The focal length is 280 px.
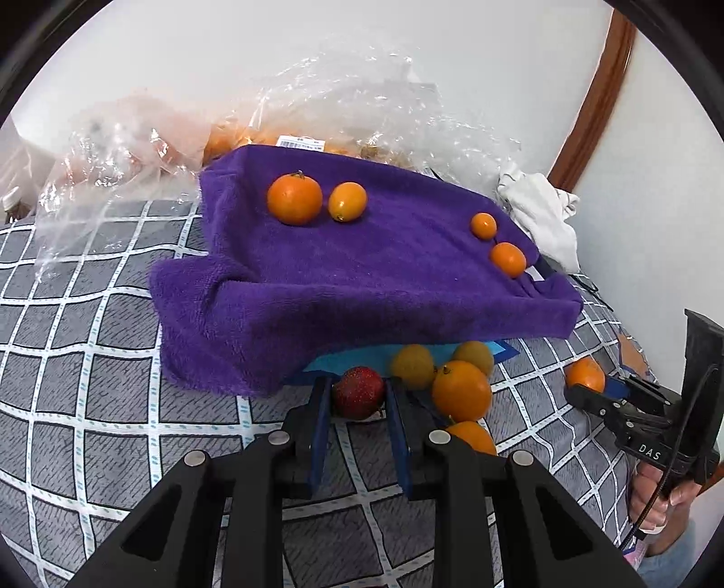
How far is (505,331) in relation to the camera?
189 mm

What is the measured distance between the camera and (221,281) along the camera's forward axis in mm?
103

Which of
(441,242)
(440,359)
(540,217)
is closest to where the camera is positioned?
(440,359)

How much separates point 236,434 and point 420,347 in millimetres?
100

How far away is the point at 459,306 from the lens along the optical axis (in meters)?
0.151

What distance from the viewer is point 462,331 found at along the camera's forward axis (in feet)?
0.548

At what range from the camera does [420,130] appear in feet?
1.136

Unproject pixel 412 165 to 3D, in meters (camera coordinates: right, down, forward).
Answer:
(0.073, -0.195, 0.326)

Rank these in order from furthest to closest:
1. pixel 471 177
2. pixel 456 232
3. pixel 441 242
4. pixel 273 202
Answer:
1. pixel 471 177
2. pixel 456 232
3. pixel 441 242
4. pixel 273 202

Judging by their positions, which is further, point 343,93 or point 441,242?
point 343,93

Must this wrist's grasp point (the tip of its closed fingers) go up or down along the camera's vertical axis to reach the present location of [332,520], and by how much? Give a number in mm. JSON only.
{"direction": "down", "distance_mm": 48}

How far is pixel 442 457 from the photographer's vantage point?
0.067 meters

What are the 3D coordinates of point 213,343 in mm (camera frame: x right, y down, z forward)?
(-57, 12, 100)

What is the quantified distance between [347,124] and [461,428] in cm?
38.2

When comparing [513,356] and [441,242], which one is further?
[441,242]

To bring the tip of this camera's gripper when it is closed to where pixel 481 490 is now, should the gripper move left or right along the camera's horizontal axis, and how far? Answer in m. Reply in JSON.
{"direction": "right", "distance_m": 0.030}

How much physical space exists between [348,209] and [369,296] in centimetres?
11.6

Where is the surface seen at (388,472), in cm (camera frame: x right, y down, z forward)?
(1.4, 7.1, 11.0)

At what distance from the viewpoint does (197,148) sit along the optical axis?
0.658 ft

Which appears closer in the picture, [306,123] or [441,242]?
[441,242]

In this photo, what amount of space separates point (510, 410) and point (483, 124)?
1.717 feet

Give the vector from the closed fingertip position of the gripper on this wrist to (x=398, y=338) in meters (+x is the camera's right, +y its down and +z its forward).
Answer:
(0.023, -0.021, 0.020)

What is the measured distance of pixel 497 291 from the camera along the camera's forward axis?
234 millimetres

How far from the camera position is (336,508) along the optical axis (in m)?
0.092

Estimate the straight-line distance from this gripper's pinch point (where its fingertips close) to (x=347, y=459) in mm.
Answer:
36

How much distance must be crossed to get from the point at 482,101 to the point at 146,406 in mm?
611

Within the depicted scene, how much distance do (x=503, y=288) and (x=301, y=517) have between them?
249mm
